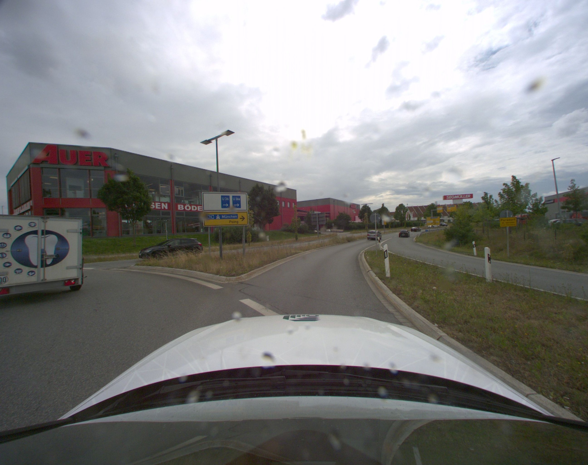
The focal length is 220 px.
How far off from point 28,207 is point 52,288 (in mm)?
35000

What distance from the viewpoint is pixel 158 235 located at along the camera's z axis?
3086 centimetres

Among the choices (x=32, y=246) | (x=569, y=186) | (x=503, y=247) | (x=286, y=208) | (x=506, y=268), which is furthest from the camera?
(x=286, y=208)

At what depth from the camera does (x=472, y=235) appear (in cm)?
2525

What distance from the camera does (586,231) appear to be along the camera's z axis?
13.4m

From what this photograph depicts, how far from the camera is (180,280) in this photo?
785cm

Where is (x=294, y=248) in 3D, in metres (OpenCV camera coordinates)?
(-0.32, 1.49, 18.93)

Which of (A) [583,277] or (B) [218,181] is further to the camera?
(B) [218,181]

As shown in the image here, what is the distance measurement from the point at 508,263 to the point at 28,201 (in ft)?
155

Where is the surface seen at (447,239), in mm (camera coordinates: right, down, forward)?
(18775, 1033, 27723)

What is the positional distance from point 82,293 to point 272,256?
8812mm

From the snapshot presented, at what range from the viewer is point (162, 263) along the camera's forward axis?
36.7 ft

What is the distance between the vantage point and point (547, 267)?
33.8 feet

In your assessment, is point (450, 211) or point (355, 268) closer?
point (355, 268)

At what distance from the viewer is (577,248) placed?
12.8m

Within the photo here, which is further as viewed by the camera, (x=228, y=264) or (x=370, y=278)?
(x=228, y=264)

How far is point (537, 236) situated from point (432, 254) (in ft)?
33.9

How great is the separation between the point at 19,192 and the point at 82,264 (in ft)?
131

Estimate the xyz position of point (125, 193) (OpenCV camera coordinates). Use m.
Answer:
(-17.07, -3.68, 21.80)

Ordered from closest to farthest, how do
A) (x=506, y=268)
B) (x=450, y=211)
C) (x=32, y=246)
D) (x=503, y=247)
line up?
(x=32, y=246), (x=506, y=268), (x=503, y=247), (x=450, y=211)

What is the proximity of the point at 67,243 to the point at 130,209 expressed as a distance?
21.5 metres

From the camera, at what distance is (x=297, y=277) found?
795cm

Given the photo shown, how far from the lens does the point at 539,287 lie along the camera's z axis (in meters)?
6.03
